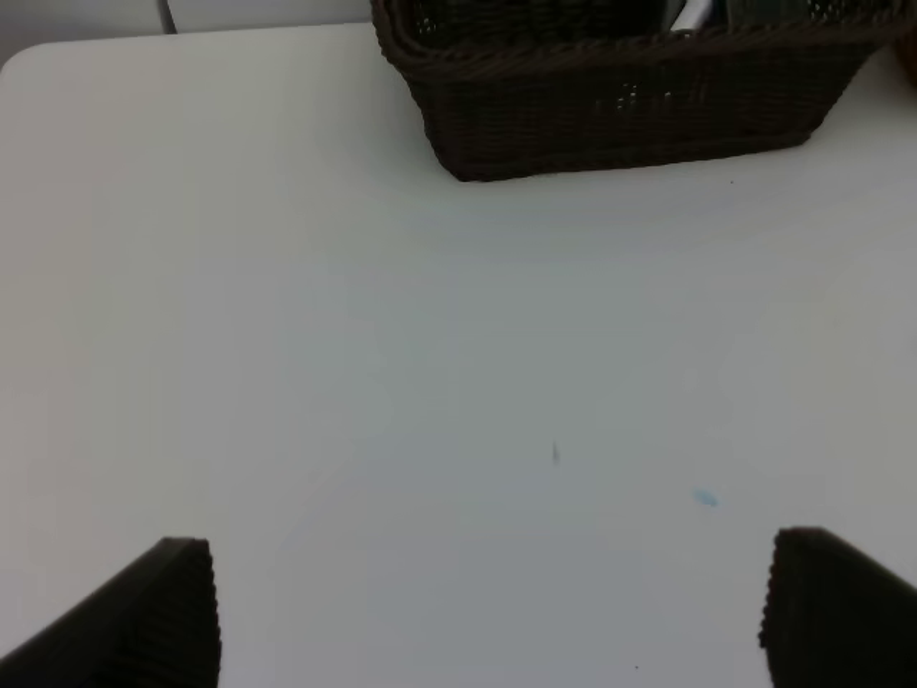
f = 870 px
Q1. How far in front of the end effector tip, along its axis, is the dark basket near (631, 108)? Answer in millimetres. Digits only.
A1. 407

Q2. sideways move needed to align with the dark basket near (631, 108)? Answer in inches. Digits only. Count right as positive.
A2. +3.6

